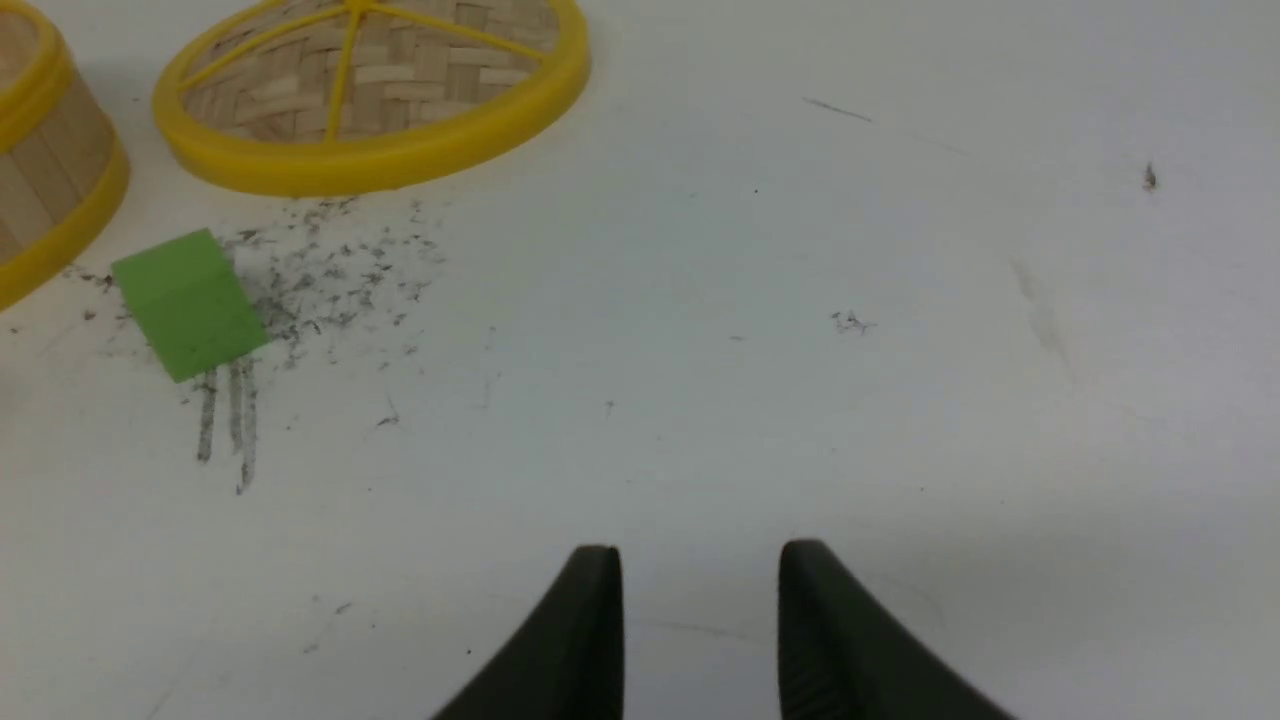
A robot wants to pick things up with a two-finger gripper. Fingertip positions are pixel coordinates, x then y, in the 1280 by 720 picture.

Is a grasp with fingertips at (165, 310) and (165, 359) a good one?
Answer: No

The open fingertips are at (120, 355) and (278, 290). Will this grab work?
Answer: Yes

